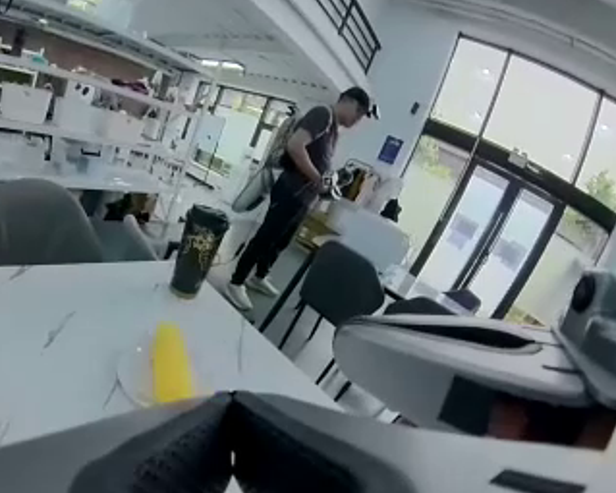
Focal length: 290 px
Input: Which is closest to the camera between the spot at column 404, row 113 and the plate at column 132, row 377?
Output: the plate at column 132, row 377
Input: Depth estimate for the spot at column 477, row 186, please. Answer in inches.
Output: 180.0 inches
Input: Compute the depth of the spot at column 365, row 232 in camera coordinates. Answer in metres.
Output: 1.617 metres
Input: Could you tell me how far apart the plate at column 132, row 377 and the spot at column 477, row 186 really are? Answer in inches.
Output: 208.8 inches
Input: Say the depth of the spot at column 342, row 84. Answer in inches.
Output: 158.5 inches
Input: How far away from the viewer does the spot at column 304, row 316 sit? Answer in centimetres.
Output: 244.6 centimetres
